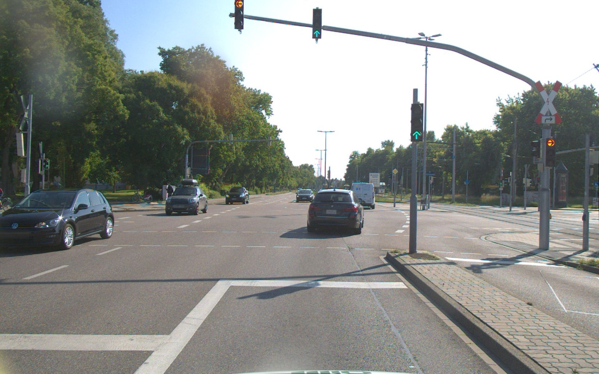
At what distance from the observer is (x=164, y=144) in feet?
145

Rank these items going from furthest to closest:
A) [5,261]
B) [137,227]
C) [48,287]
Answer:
[137,227], [5,261], [48,287]

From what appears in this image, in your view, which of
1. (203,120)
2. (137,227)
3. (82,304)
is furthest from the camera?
(203,120)

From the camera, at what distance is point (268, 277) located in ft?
28.0

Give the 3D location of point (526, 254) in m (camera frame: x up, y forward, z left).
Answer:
(-1.76, 13.14, -5.78)

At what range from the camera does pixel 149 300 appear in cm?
673

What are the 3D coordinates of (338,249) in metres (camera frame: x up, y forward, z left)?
(-1.55, 12.53, -0.86)

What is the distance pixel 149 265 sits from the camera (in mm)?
9781

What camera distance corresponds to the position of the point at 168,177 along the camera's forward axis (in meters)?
48.4

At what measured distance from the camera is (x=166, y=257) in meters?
10.7

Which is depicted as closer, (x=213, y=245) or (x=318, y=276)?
(x=318, y=276)

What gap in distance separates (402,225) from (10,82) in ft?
108

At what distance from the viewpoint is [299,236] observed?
1577 cm

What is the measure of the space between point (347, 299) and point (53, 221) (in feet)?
27.5

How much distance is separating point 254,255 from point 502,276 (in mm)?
5128

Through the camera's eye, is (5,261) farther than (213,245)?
No

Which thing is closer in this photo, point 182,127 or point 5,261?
point 5,261

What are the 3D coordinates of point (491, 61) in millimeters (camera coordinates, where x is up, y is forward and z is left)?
(3483, 14985, -5557)

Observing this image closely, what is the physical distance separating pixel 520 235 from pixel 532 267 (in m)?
8.97

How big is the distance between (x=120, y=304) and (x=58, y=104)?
4013cm

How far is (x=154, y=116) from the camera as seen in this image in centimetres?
4330

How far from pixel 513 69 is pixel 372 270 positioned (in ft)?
29.1

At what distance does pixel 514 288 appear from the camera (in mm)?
7866
